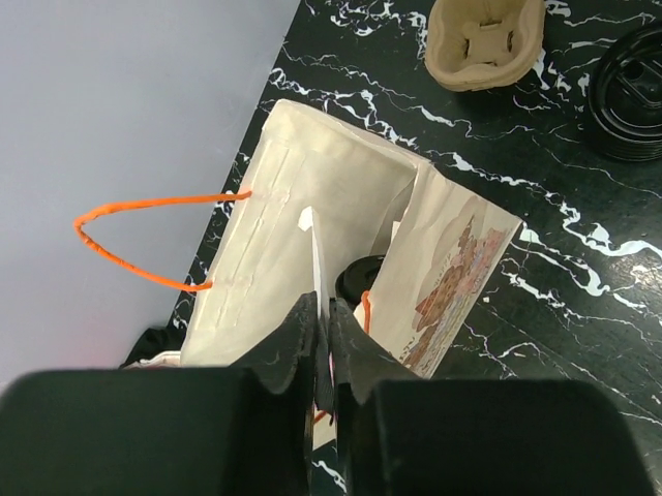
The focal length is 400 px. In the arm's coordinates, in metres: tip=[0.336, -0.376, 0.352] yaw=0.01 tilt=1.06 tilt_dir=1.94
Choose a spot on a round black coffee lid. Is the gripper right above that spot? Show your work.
Round black coffee lid: at (624, 126)
Going straight down, the gripper lands at: (495, 294)
Gap right in the picture ≈ 0.114 m
Gap up in the picture ≈ 0.135 m
Picture right, in the arm's axes = (cos(yaw), sin(yaw)) = (cos(0.01), sin(0.01)) = (1.000, 0.010)
Picture up, in the arm's axes = (-sin(yaw), cos(yaw)) = (-0.010, 1.000)
Move = gap right · picture right + gap up · picture up = 0.114 · (1.000, 0.010) + 0.135 · (-0.010, 1.000) = (0.113, 0.136) m
New position = tip + move = (0.336, -0.376) + (0.113, 0.136) = (0.449, -0.240) m
Distance to move = √(0.113² + 0.136²) = 0.177 m
Lined up (within 0.02 m)? 0.177 ≥ 0.02, so no
